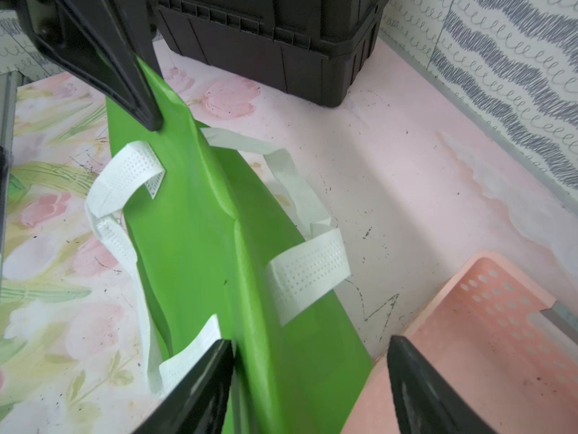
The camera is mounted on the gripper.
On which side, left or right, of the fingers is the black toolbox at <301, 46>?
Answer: left
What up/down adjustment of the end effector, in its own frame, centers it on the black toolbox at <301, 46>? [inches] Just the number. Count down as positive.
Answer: -5
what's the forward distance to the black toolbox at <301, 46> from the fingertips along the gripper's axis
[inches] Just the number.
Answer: 13
